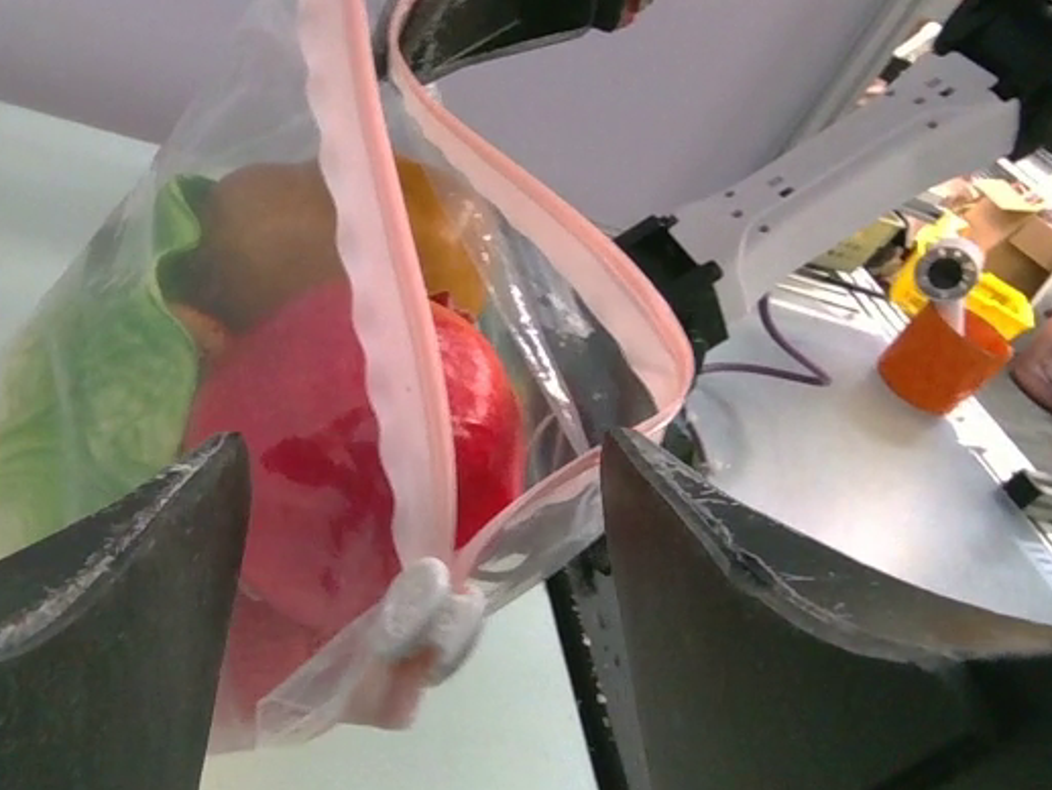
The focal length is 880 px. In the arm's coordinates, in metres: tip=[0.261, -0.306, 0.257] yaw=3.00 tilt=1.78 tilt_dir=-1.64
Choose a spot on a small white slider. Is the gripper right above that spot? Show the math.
Small white slider: pixel (430, 619)
Where the gripper would land: (421, 447)
Gap right in the picture ~ 0.006 m
Gap up in the picture ~ -0.024 m
Picture right, in the arm's axes = (cos(yaw), sin(yaw)) = (cos(3.00), sin(3.00)) = (-0.990, 0.141)
Picture up, in the arm's axes = (-sin(yaw), cos(yaw)) = (-0.141, -0.990)
Move = gap right * picture right + gap up * picture up = 0.006 * (-0.990, 0.141) + (-0.024) * (-0.141, -0.990) = (-0.003, 0.025) m
Target = tip + move = (0.261, -0.306) + (-0.003, 0.025) = (0.258, -0.281) m
Distance to move = sqrt((-0.003)**2 + 0.025**2) = 0.025 m
Lined up (within 0.02 m)? 0.025 >= 0.02, so no
